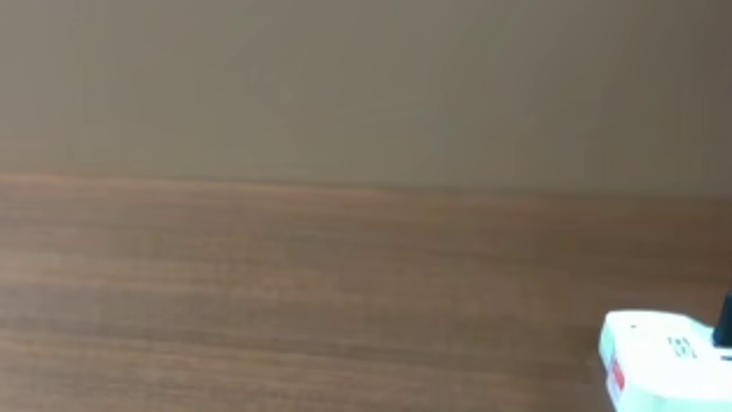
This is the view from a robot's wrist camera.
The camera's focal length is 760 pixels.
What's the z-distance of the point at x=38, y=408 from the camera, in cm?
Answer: 37.2 centimeters
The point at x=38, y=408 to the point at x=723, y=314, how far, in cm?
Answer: 32.9 centimeters
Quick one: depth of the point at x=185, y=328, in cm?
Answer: 44.4 centimeters
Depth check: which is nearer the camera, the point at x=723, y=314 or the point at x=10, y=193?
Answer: the point at x=723, y=314
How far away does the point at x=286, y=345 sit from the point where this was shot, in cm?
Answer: 43.5 centimeters
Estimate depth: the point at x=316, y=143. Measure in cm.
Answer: 62.7 centimeters
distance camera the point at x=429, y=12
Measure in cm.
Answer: 58.0 centimeters
